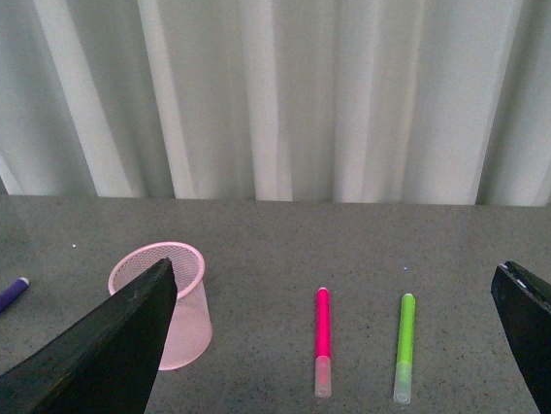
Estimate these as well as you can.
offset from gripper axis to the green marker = 9.2 cm right and 27.6 cm down
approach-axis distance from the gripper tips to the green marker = 14.3 cm
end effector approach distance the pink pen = 19.6 cm
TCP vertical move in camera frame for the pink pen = down
